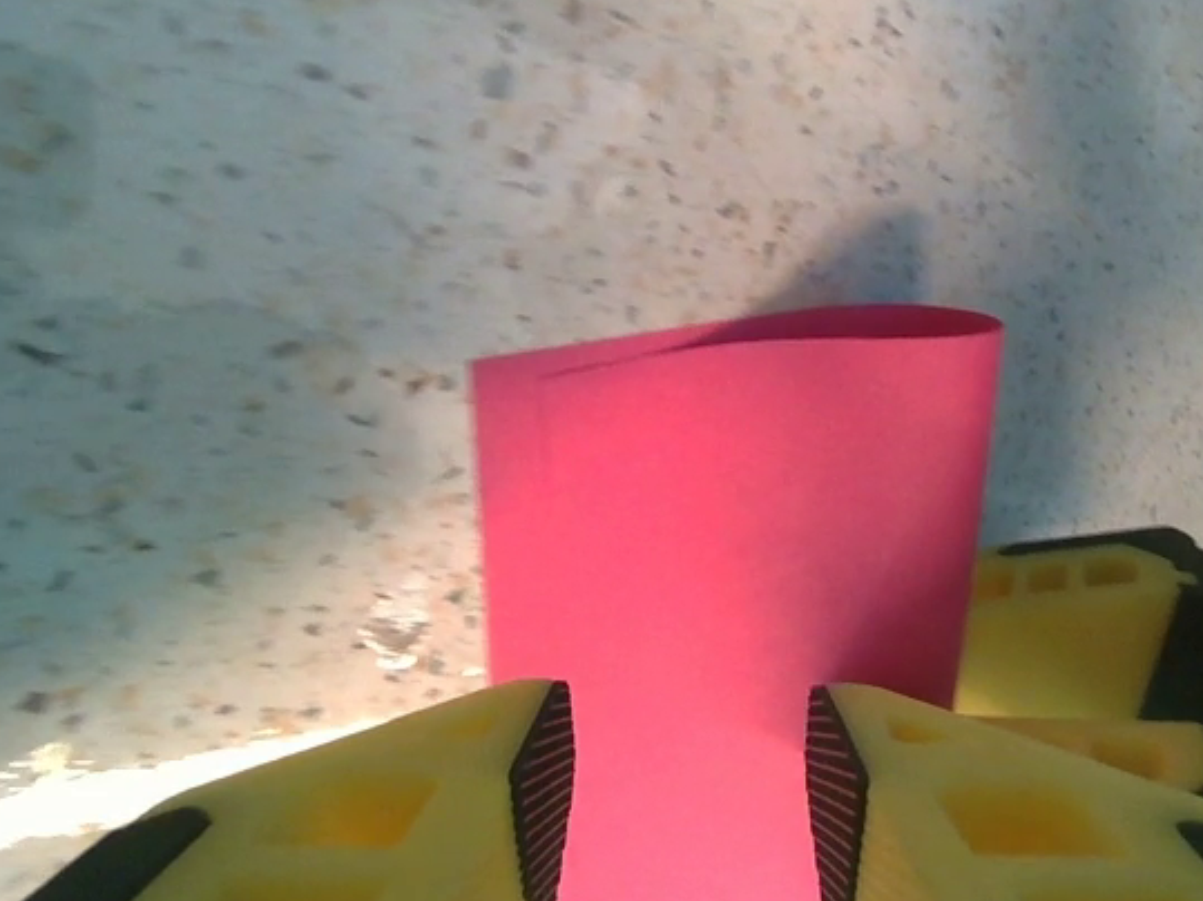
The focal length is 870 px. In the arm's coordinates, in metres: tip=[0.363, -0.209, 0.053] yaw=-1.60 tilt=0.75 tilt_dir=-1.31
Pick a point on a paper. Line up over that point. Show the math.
Paper: at (730, 514)
Spot straight below the gripper: (492, 579)
Error right in the picture ≈ 0.038 m
Error up in the picture ≈ 0.002 m
Picture right, in the arm's axes = (cos(yaw), sin(yaw)) = (cos(-1.60), sin(-1.60)) = (-0.029, -1.000)
Picture up, in the arm's axes = (-sin(yaw), cos(yaw)) = (1.000, -0.029)
Move = error right · picture right + error up · picture up = 0.038 · (-0.029, -1.000) + 0.002 · (1.000, -0.029) = (0.001, -0.038) m
Target = tip + move = (0.363, -0.209) + (0.001, -0.038) = (0.364, -0.247) m
Length of the move = √(0.001² + (-0.038)²) = 0.038 m
Lined up to begin with (within 0.02 m)? 0.038 ≥ 0.02, so no
